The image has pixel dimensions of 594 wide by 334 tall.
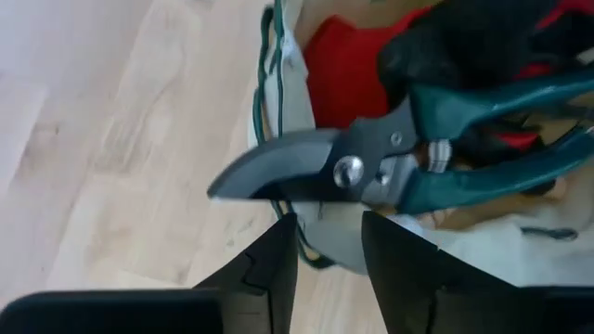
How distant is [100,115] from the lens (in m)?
0.23

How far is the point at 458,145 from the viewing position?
4.77 inches

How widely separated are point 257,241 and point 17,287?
240mm

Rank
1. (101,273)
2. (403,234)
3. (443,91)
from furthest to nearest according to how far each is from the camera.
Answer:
1. (101,273)
2. (443,91)
3. (403,234)

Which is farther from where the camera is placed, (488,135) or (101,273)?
(101,273)

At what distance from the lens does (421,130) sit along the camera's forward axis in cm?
11.4

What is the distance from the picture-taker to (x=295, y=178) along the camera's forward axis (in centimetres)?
11.6

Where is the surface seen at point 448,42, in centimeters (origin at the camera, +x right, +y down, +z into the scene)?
(5.6, -4.8, 11.1)

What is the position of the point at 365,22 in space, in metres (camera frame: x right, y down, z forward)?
(0.056, -0.126, 0.255)

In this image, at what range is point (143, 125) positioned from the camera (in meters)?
0.23

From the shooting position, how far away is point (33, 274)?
0.703 ft

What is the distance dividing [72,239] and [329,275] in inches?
7.57

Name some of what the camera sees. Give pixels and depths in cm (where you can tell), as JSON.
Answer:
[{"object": "red glove", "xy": [348, 64]}, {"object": "grey blades", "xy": [277, 172], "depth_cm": 11.6}]

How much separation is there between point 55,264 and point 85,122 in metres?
0.11

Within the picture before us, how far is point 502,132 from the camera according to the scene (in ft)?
0.40

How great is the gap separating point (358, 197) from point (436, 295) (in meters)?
0.06

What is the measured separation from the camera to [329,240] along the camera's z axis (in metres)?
0.12

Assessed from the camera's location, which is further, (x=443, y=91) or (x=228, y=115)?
(x=228, y=115)
